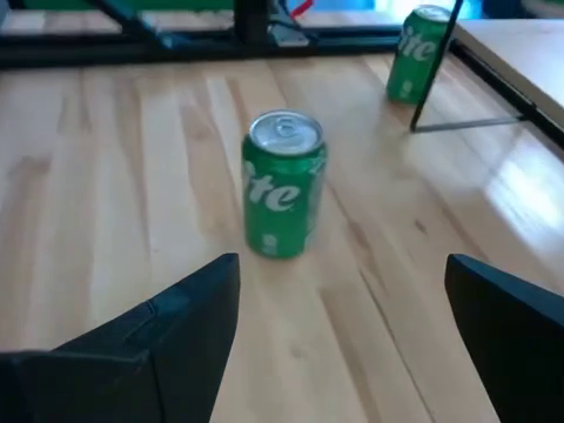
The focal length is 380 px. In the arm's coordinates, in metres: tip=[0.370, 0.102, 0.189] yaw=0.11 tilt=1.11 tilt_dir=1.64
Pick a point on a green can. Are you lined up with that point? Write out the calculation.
Green can: pixel (284, 150)
Going straight down, the gripper lands: below the image
Gap right in the image ≈ -0.028 m
Gap up in the image ≈ 0.146 m
Image right, in the arm's axes = (cos(yaw), sin(yaw)) = (cos(0.11), sin(0.11)) = (0.994, 0.110)
Image up, in the arm's axes = (-sin(yaw), cos(yaw)) = (-0.110, 0.994)
Move = gap right · image right + gap up · image up = -0.028 · (0.994, 0.110) + 0.146 · (-0.110, 0.994) = (-0.044, 0.142) m
Goal = tip + move = (0.370, 0.102) + (-0.044, 0.142) = (0.326, 0.244) m
Length of the move = √((-0.044)² + 0.142²) = 0.149 m
Lined up (within 0.02 m)? 0.149 ≥ 0.02, so no
